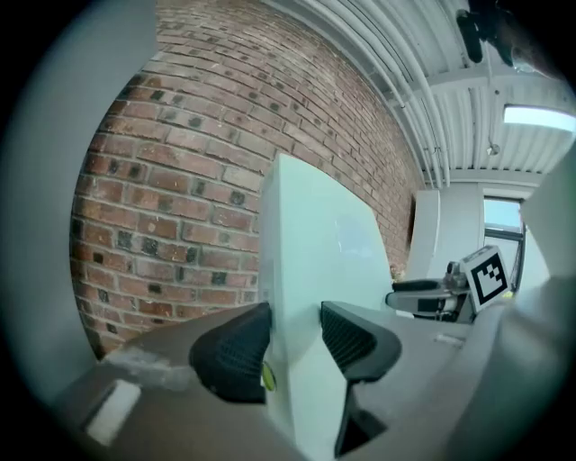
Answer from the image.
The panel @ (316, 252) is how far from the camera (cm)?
The panel @ (316, 252) sits about 11.2cm away.
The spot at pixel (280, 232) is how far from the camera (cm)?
The spot at pixel (280, 232) sits about 10.7cm away.
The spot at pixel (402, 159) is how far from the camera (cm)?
The spot at pixel (402, 159) sits about 102.1cm away.
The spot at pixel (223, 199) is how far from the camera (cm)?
The spot at pixel (223, 199) sits about 33.6cm away.
